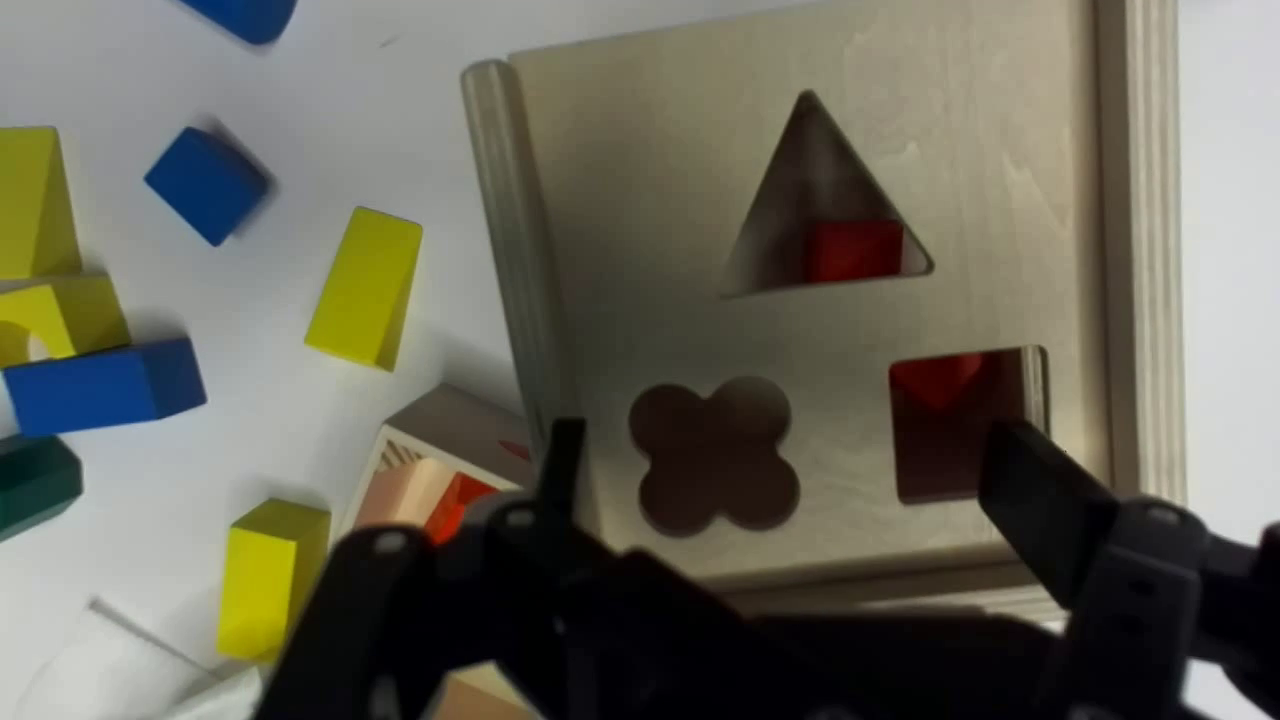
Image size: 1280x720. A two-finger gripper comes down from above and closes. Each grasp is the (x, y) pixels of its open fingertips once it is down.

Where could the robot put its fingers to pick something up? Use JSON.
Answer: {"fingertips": [[186, 233], [264, 141]]}

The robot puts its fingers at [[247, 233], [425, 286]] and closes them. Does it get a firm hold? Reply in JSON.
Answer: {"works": false, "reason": "blocked"}

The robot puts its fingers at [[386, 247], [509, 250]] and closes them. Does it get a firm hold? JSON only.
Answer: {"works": false, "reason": "slips"}

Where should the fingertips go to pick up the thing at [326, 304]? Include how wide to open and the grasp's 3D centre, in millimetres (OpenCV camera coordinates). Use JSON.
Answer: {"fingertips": [[309, 281], [429, 314]], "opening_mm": 52, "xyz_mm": [-114, -27, 303]}

